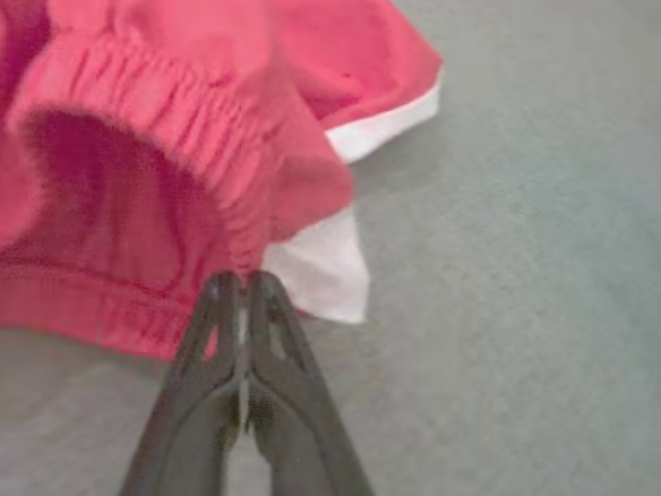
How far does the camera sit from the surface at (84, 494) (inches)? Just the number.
4.9

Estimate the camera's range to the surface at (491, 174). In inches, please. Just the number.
10.7

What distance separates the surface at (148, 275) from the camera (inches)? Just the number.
5.6

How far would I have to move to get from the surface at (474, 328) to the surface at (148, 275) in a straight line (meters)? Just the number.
0.127

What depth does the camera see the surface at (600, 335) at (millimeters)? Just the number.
253

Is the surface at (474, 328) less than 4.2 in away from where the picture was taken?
no

